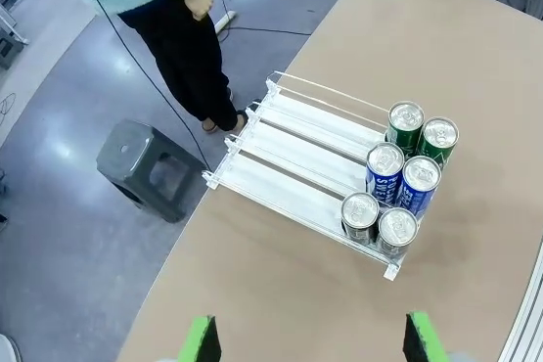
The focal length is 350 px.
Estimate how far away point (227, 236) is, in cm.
61.6
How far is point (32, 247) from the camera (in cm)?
170.6
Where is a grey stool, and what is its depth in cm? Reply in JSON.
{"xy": [133, 149], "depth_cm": 130.3}
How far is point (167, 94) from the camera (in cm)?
191.8
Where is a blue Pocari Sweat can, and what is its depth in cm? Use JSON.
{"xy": [385, 158], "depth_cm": 46.7}
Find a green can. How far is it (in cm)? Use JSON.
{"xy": [440, 134], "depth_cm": 46.7}
